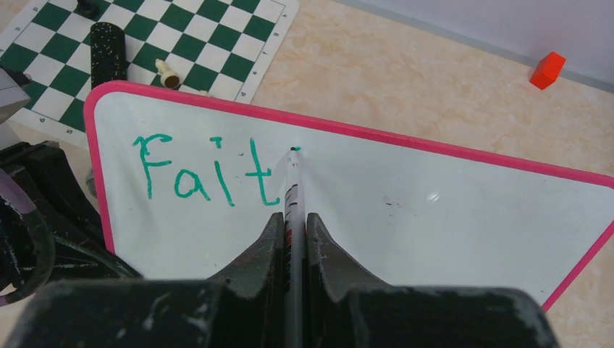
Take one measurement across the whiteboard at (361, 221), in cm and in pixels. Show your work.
True span ≈ 34.6 cm
Opposite edges: (94, 171), (585, 264)
Span in the image = √((585 − 94)² + (264 − 171)²) = 500 px
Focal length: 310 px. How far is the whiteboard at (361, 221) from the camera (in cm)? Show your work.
Depth = focal length × true span / span in the image = 310 × 34.6 / 500 = 21.5 cm
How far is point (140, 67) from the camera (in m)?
0.419
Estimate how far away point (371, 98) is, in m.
0.448
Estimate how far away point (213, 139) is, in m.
0.192
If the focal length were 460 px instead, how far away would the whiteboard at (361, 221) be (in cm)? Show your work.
Depth = focal length × true span / span in the image = 460 × 34.6 / 500 = 31.8 cm
